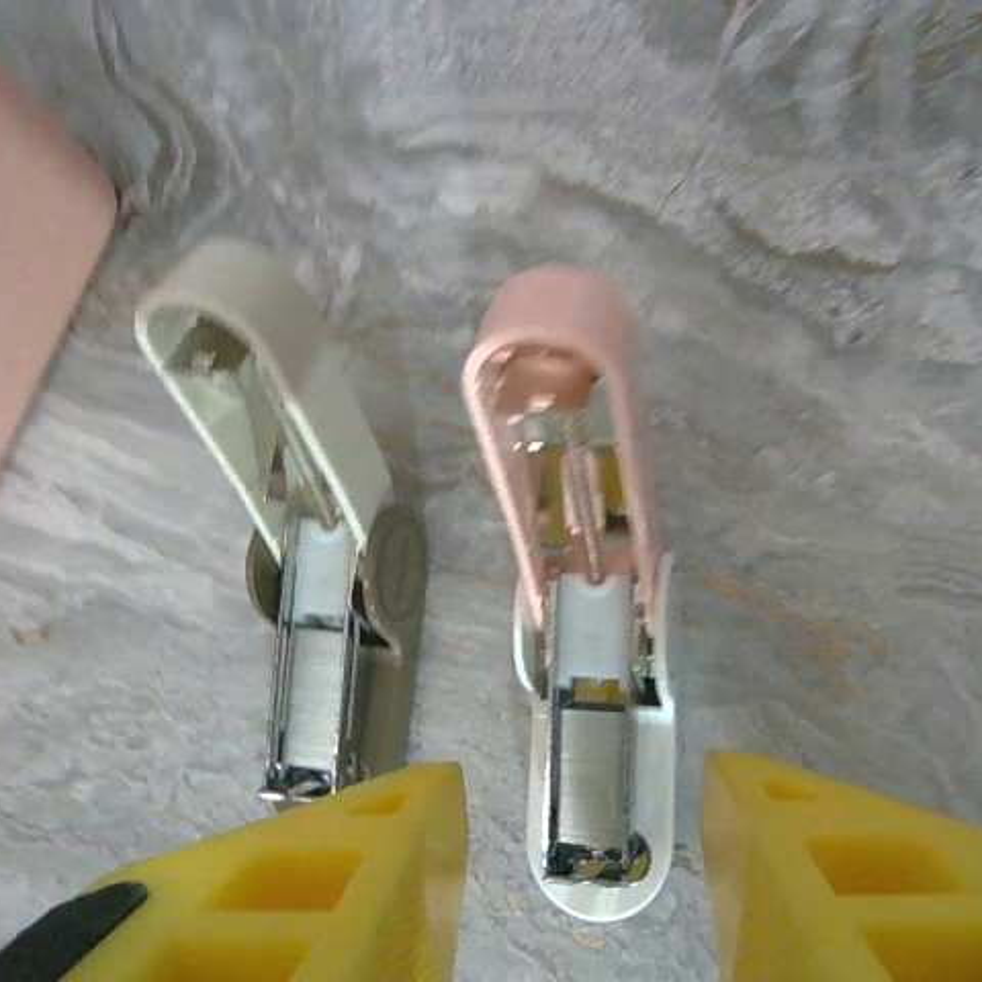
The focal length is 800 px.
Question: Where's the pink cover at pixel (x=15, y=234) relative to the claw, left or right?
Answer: Easy: left.

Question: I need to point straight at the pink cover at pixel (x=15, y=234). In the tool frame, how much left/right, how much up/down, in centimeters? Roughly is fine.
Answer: Move 13 centimeters left and 5 centimeters up.

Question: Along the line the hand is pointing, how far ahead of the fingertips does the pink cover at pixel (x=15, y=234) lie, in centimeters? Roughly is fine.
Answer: Approx. 12 centimeters.

